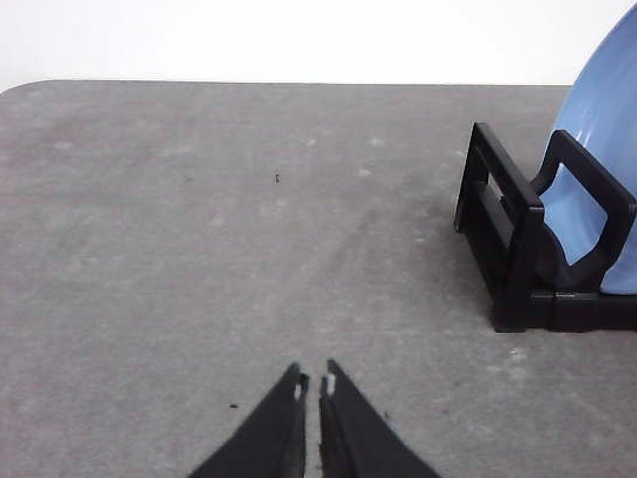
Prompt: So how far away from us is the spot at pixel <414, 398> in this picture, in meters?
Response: 0.263 m

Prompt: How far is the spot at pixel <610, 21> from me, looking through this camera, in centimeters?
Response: 67.1 cm

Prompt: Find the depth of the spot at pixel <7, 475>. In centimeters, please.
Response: 22.4 cm

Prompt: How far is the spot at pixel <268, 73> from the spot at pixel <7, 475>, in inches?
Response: 23.0 in

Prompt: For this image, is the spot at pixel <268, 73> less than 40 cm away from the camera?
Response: no

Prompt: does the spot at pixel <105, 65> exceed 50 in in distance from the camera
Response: no

